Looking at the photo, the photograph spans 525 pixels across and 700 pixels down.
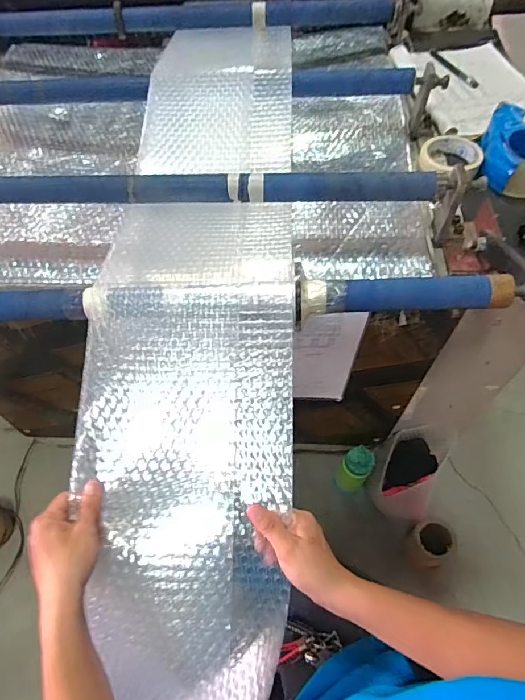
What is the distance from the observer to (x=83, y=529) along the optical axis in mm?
395

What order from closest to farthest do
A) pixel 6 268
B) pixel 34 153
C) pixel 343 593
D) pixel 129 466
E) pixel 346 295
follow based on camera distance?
1. pixel 343 593
2. pixel 129 466
3. pixel 346 295
4. pixel 6 268
5. pixel 34 153

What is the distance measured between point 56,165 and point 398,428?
874mm

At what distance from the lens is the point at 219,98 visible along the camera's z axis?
2.381 ft

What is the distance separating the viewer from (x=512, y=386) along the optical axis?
1296mm

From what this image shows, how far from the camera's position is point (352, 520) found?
3.774 feet

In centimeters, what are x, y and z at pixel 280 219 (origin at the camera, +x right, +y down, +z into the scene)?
(2.6, -19.3, 69.1)

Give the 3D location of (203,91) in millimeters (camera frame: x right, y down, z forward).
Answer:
(-96, -403, 732)

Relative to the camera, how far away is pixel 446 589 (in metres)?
1.051

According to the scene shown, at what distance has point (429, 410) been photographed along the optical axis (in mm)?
961

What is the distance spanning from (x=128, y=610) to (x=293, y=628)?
0.196m

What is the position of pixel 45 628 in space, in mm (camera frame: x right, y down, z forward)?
(-184, 238, 342)

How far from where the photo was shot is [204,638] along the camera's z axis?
1.296 ft

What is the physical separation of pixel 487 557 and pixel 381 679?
3.011 feet

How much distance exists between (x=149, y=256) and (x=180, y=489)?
37.3cm

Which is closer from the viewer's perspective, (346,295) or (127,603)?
(127,603)

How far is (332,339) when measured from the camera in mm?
734

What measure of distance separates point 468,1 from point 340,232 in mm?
730

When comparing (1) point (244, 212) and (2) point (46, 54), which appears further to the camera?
(2) point (46, 54)

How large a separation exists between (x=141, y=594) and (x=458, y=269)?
0.571m

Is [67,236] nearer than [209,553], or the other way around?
[209,553]

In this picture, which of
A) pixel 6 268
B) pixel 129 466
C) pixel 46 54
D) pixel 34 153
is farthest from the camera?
pixel 46 54

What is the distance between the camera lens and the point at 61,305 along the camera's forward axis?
20.15 inches
